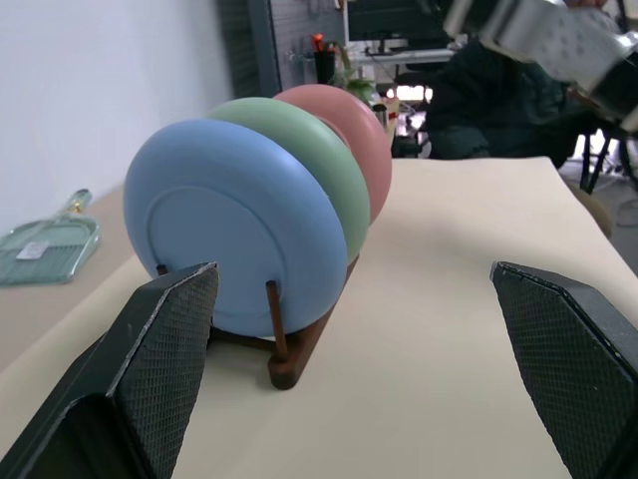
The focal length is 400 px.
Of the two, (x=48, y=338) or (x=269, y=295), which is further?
(x=48, y=338)

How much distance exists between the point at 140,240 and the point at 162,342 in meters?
0.271

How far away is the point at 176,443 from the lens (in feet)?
0.242

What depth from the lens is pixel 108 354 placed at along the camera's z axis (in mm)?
61

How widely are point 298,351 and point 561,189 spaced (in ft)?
1.681

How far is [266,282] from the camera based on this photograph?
0.288m

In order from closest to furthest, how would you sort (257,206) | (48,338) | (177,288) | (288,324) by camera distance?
1. (177,288)
2. (257,206)
3. (288,324)
4. (48,338)

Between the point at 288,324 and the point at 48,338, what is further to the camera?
the point at 48,338

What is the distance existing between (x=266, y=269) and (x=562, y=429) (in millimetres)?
227

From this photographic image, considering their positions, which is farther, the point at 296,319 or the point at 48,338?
the point at 48,338

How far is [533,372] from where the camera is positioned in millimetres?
84

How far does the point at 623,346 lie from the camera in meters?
0.061

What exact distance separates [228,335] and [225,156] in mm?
181

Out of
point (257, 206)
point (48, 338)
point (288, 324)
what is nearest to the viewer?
point (257, 206)

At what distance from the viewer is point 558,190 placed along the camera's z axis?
0.601m

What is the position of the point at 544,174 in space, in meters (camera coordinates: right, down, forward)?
(0.387, -0.118, 0.663)

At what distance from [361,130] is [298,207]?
0.199 m

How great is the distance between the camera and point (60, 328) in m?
0.403

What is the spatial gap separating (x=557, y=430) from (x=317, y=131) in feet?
0.886

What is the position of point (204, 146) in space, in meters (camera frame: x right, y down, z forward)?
(-0.073, -0.062, 0.253)

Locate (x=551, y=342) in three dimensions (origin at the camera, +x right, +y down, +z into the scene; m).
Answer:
(0.046, 0.020, 0.077)

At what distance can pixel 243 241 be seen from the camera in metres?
0.275

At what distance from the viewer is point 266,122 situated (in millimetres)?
308
